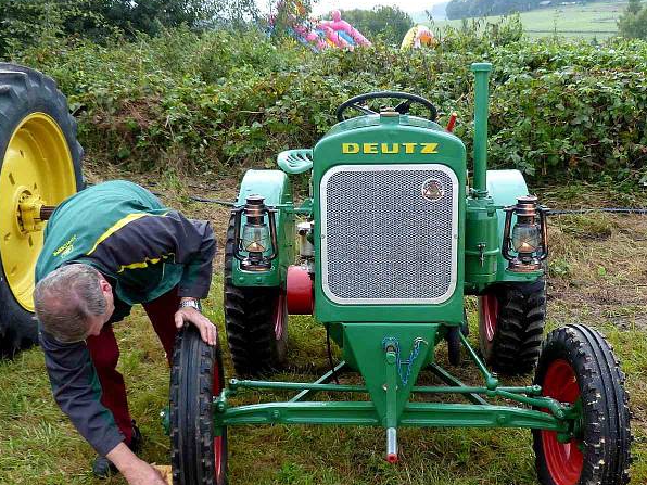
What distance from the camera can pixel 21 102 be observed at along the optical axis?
13.8 feet

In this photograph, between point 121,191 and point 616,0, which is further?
point 616,0

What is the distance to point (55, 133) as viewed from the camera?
474cm

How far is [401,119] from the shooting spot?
351cm

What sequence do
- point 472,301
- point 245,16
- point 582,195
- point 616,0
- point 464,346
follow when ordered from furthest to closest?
point 616,0
point 245,16
point 582,195
point 472,301
point 464,346

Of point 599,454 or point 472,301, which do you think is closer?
point 599,454

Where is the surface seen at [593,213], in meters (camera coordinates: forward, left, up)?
(6.56, -2.17, 0.24)

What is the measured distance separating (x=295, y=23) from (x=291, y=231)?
28.9 ft

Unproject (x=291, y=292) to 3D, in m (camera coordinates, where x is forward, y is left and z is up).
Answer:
(3.55, 0.14, -0.21)

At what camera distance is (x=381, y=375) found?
296cm

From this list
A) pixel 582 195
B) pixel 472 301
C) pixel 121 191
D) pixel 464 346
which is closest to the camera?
pixel 121 191

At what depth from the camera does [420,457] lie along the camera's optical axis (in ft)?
11.1

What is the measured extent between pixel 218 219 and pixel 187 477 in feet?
13.5

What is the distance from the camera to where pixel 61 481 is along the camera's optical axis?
3270 millimetres

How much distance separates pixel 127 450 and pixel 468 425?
3.88ft

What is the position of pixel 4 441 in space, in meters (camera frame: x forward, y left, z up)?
(3.59, 1.37, -0.85)

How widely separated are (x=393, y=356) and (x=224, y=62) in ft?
22.6

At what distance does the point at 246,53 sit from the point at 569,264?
16.7 feet

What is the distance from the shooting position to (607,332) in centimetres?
461

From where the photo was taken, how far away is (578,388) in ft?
9.71

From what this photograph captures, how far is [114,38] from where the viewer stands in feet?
36.3

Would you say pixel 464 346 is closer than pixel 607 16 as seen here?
Yes

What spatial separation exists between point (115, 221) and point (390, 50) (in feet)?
20.0
